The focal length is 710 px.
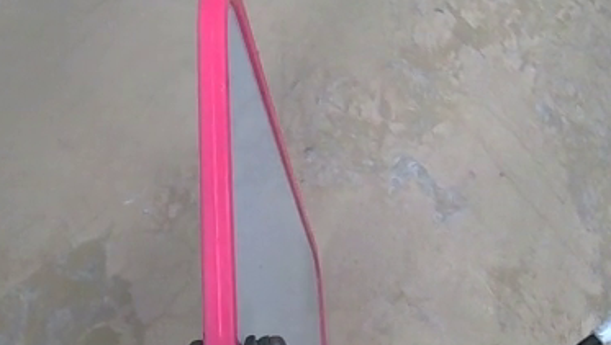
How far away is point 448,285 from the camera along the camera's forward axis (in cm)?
45.3

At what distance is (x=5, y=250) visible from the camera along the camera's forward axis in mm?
400

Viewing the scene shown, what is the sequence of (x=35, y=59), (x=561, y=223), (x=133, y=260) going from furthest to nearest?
(x=561, y=223) → (x=35, y=59) → (x=133, y=260)

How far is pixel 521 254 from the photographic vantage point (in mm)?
474

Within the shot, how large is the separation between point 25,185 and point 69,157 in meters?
0.032

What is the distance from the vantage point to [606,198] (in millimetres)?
507

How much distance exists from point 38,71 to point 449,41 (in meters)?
0.291

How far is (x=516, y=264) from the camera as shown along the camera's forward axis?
1.542 ft

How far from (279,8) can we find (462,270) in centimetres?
22.3

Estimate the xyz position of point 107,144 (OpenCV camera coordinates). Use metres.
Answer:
(-0.125, -0.017, 0.441)

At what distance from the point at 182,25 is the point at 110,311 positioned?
0.204 meters

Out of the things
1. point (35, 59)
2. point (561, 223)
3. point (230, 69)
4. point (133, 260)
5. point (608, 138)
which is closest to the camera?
point (230, 69)

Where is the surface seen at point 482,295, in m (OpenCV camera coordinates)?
(0.114, 0.080, 0.455)

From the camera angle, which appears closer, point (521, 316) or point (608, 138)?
point (521, 316)

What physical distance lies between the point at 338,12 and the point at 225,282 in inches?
16.32

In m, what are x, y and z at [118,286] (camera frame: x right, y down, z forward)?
(-0.110, 0.068, 0.406)

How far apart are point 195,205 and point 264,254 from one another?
26.9cm

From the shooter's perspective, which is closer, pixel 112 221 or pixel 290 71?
pixel 112 221

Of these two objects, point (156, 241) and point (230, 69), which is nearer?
point (230, 69)

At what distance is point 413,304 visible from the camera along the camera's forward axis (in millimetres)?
442

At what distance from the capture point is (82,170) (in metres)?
0.431

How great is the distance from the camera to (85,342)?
389mm

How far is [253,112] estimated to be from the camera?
18.1 centimetres
